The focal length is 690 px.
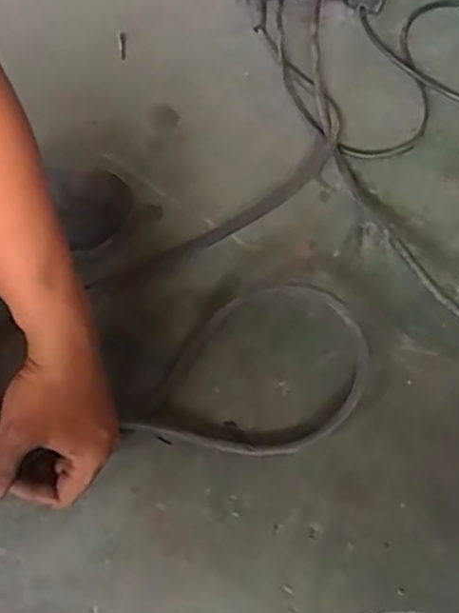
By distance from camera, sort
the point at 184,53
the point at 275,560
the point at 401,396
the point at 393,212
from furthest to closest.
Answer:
1. the point at 184,53
2. the point at 393,212
3. the point at 401,396
4. the point at 275,560

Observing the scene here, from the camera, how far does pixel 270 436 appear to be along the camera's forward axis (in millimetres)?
561

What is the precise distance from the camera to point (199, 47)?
2.712ft

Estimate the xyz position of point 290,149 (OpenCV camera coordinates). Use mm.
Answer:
(67, -171, 737)

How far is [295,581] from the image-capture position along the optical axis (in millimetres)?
506

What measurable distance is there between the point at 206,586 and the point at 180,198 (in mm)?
369

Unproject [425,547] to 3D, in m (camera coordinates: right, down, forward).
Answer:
(0.145, 0.176, 0.517)

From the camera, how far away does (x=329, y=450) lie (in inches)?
21.93

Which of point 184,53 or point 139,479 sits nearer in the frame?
point 139,479

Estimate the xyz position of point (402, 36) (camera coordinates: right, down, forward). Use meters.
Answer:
(0.219, -0.341, 0.841)

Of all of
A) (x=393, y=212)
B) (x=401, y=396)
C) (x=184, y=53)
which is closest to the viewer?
(x=401, y=396)

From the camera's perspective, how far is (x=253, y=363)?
23.44 inches

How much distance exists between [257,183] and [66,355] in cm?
33.3

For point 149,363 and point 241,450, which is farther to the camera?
point 149,363

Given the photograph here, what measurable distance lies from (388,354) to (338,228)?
0.145m

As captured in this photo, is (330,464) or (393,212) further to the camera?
(393,212)

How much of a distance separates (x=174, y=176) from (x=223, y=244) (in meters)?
0.106

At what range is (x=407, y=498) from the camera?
21.07 inches

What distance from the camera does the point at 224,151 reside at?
739mm

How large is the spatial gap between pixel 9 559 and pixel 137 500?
0.323ft

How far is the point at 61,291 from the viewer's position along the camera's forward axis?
0.443 m

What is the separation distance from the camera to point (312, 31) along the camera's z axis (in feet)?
2.639

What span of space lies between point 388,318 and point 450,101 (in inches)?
12.39
